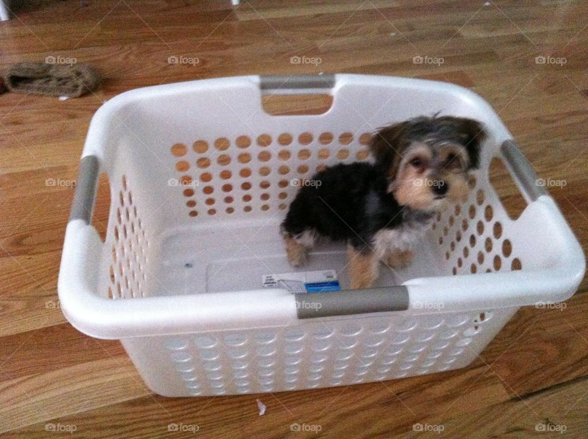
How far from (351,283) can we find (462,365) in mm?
309

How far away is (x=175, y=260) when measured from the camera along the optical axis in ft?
4.19

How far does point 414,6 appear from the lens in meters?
2.22

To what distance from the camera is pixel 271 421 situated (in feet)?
3.33

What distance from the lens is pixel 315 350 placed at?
877 mm

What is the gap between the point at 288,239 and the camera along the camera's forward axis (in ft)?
4.06

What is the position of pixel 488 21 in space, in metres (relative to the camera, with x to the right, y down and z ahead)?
(0.86, -0.87, 2.16)

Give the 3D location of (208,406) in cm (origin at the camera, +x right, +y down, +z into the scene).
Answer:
(-18, 39, 103)

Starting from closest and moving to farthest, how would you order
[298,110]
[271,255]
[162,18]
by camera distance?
[271,255]
[298,110]
[162,18]

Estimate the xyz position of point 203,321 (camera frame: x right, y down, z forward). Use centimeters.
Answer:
(-12, 14, 67)

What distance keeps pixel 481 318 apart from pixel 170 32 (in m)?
1.60

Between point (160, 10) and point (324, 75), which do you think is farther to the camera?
point (160, 10)

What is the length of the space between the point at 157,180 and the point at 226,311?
63cm

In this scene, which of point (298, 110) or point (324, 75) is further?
point (298, 110)

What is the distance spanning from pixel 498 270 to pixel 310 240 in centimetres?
44

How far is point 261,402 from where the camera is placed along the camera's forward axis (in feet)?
3.41

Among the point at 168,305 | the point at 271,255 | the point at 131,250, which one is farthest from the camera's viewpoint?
the point at 271,255

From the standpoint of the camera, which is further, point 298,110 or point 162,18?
point 162,18

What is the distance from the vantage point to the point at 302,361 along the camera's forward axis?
2.99 ft

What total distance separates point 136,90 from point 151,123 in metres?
0.08

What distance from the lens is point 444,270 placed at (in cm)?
127

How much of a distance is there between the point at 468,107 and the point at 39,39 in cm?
164

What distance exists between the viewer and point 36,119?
1.60 meters
